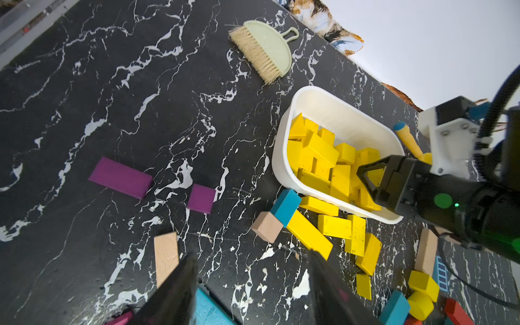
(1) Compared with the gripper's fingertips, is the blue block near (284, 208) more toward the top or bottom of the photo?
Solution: Top.
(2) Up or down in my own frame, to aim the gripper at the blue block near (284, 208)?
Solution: Down.
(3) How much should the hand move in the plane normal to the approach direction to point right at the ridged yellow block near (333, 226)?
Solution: Right by 13.1 cm and down by 14.3 cm.
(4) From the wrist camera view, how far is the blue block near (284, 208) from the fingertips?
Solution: 17.9 cm.
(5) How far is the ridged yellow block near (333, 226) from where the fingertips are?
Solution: 25.1 cm.
